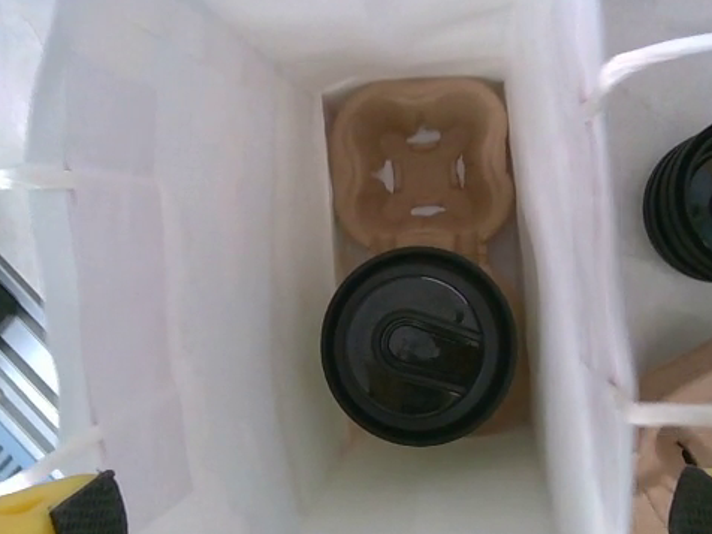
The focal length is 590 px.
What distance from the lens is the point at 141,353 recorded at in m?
0.17

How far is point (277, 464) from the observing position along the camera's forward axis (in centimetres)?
25.0

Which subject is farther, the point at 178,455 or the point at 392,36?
the point at 392,36

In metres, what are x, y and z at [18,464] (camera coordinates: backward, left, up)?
(-0.455, 0.257, -0.151)

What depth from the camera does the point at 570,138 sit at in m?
0.13

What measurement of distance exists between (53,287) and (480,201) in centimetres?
26.7

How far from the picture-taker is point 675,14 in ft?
1.16

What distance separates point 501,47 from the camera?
287mm

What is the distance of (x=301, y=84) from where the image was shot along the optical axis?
0.31m

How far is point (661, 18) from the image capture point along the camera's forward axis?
1.165ft

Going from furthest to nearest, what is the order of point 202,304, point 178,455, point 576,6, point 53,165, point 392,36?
1. point 392,36
2. point 202,304
3. point 178,455
4. point 53,165
5. point 576,6

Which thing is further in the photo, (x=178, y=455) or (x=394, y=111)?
(x=394, y=111)

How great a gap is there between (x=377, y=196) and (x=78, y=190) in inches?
9.83

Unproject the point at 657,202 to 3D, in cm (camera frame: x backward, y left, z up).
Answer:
(-32.4, -17.1, 3.6)

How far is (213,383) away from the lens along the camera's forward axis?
0.21 meters

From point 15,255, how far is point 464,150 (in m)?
0.34

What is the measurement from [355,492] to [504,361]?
103 mm
